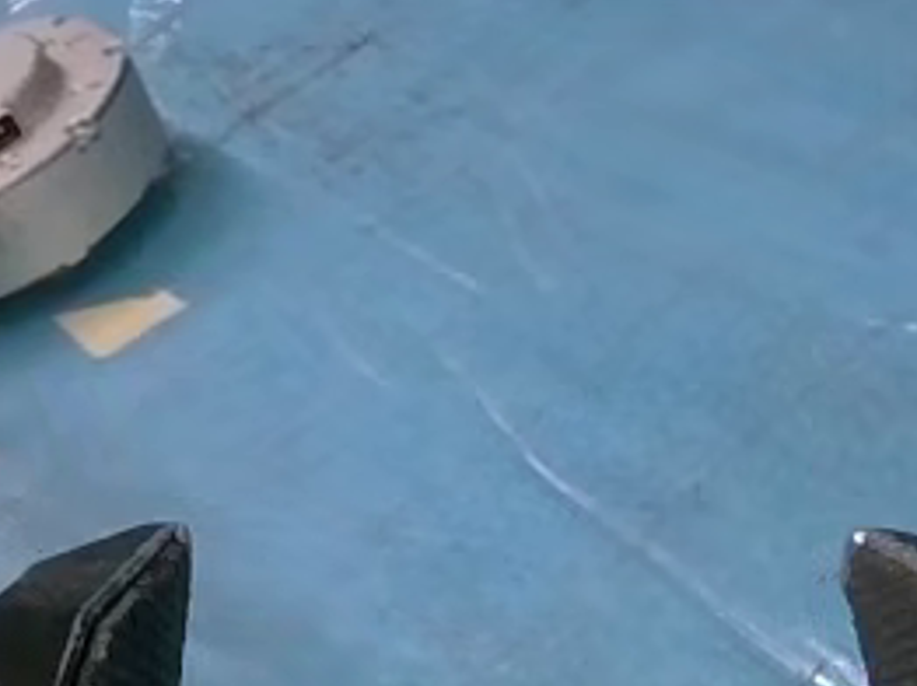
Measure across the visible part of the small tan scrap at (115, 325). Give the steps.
True size ~ 2.9 cm
Edge pixels: (74, 339), (183, 303)
Apparent size = sqrt((183 - 74)**2 + (339 - 303)**2) = 115 px
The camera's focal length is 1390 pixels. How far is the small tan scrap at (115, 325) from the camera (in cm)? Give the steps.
Distance = focal length * true size / apparent size = 1390 * 2.9 / 115 = 35.1 cm
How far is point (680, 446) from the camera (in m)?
0.25
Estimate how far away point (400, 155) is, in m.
0.35
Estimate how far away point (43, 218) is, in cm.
33.6
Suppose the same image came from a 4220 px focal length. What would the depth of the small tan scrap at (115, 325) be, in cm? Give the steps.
Distance = focal length * true size / apparent size = 4220 * 2.9 / 115 = 106.4 cm
